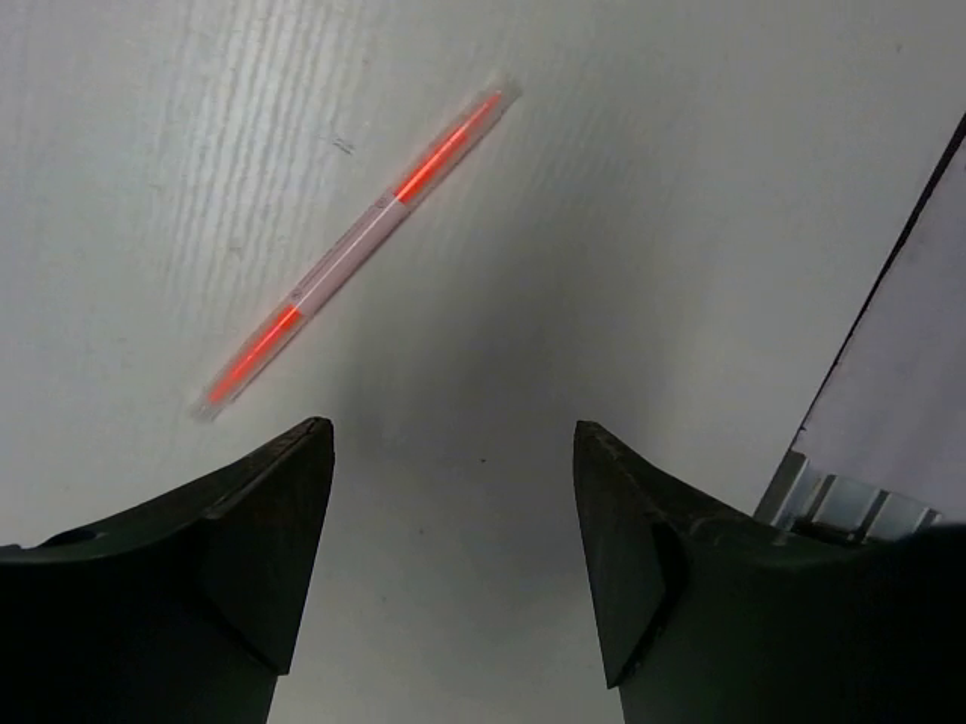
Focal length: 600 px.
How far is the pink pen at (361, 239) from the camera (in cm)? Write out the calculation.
True span ≈ 15.2 cm
Edges: (198, 413), (510, 83)
Span in pixels = √((510 − 198)² + (413 − 83)²) = 454 px
Depth = focal length × true span ÷ span in pixels = 600 × 15.2 ÷ 454 = 20.1 cm
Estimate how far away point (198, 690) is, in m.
0.081
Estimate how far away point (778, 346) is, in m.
0.228
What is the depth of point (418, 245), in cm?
19.9
